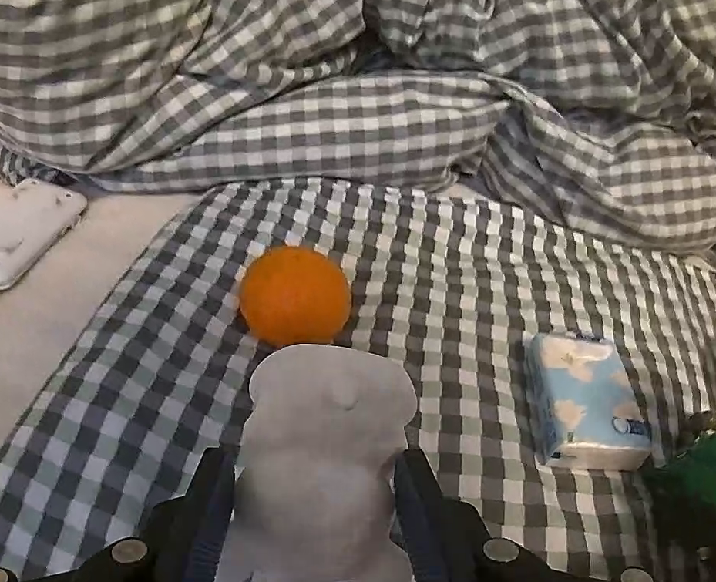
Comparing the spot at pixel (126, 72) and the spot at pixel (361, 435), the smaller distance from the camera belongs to the spot at pixel (361, 435).
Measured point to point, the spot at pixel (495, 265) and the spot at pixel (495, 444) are 14.0 centimetres apart.
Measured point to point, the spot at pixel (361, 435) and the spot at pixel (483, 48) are 32.6 centimetres apart.
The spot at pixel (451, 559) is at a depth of 7.2 centimetres.
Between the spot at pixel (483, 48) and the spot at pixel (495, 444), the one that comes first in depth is the spot at pixel (495, 444).
